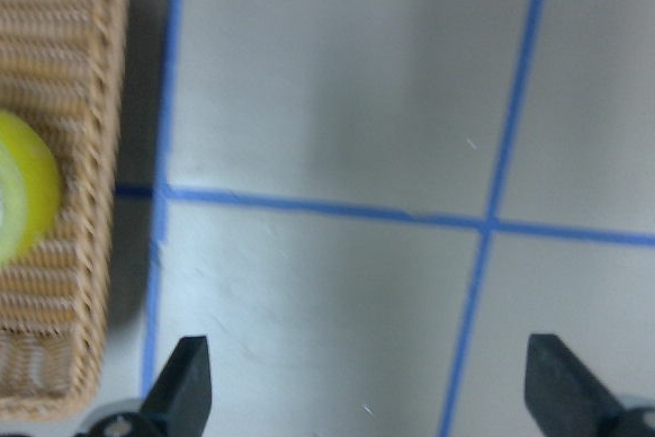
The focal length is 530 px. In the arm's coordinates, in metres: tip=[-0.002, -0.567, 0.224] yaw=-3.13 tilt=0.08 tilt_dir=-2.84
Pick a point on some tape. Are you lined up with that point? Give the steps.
Tape: pixel (18, 161)
Where the gripper would land: (328, 217)
Gap right in the image ≈ -0.189 m
Gap up in the image ≈ 0.048 m
Image right, in the arm's axes = (cos(yaw), sin(yaw)) = (cos(-3.13), sin(-3.13)) = (-1.000, -0.012)
Image up, in the arm's axes = (-sin(yaw), cos(yaw)) = (0.012, -1.000)
Move = gap right × image right + gap up × image up = -0.189 × (-1.000, -0.012) + 0.048 × (0.012, -1.000) = (0.190, -0.046) m
Goal = tip + move = (-0.002, -0.567) + (0.190, -0.046) = (0.188, -0.613) m
Length of the move = √(0.190² + (-0.046)²) = 0.195 m
Lined up (within 0.02 m)? 0.195 ≥ 0.02, so no
